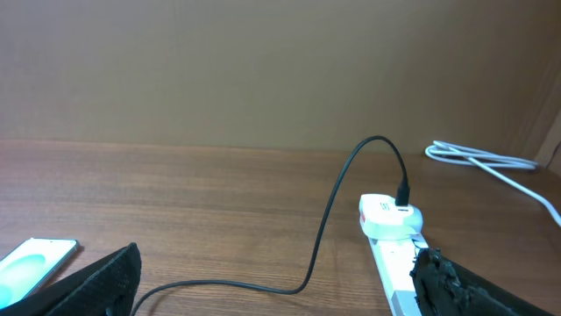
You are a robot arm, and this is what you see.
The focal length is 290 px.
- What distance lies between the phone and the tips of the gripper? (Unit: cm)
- 36.7 centimetres
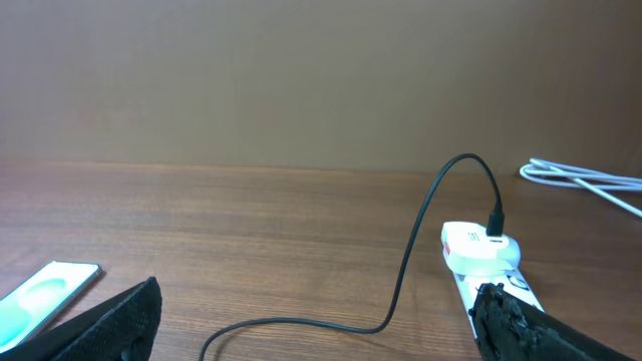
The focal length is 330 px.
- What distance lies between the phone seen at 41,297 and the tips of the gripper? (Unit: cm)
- 39.0 centimetres
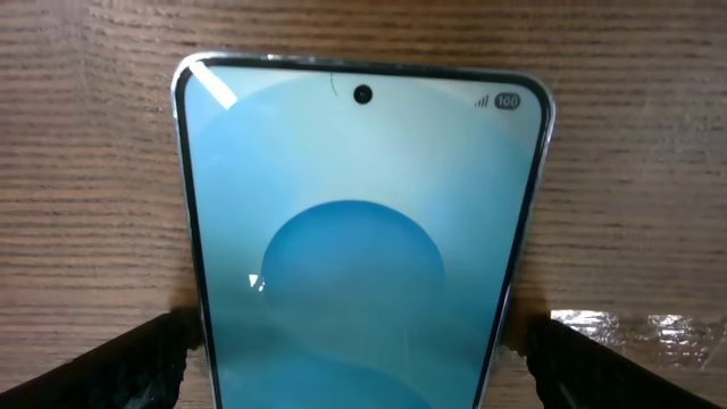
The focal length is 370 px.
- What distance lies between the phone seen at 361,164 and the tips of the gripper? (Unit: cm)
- 4.7 centimetres
